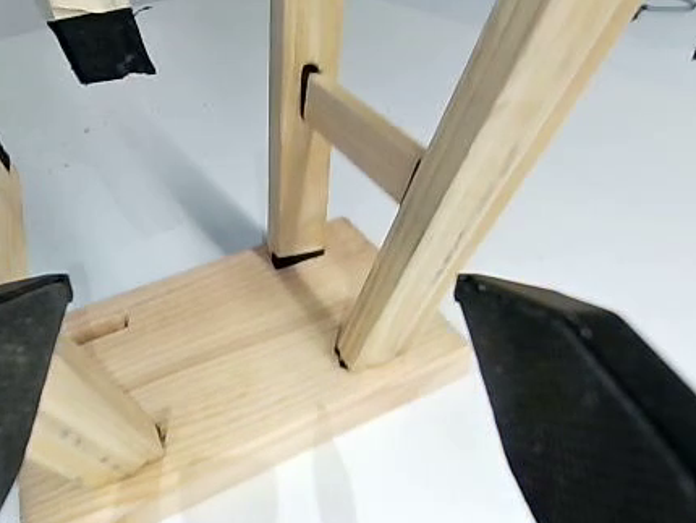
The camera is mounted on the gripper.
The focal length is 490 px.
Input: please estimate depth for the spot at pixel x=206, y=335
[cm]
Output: The distance between the lens and the spot at pixel x=206, y=335 is 27.5 cm.
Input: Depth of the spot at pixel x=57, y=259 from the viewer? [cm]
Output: Relative to the camera, the spot at pixel x=57, y=259 sits at a depth of 35.6 cm.
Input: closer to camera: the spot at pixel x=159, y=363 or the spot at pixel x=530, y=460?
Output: Between the spot at pixel x=159, y=363 and the spot at pixel x=530, y=460, the lens is nearest to the spot at pixel x=530, y=460.
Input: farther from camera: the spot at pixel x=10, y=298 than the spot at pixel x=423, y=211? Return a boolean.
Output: false
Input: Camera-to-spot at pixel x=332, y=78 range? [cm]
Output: From the viewpoint of this photo, the spot at pixel x=332, y=78 is 24.6 cm away.
